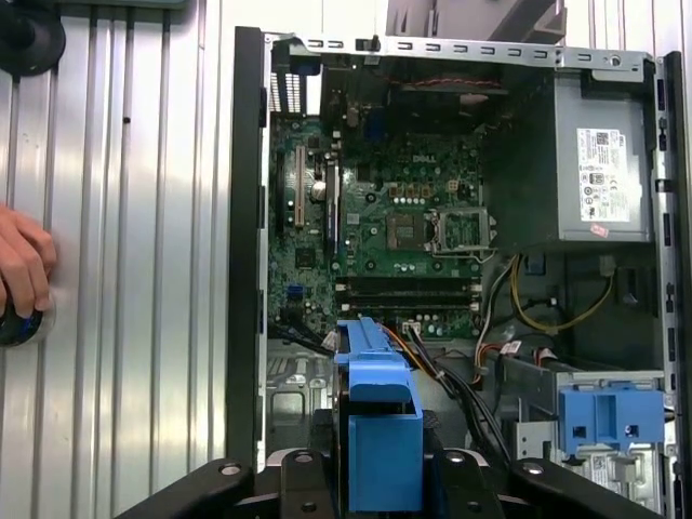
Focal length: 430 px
Actual length of the blue latch @ x=619, y=415, please.
[a] 8 cm
[b] 16 cm
[a] 8 cm
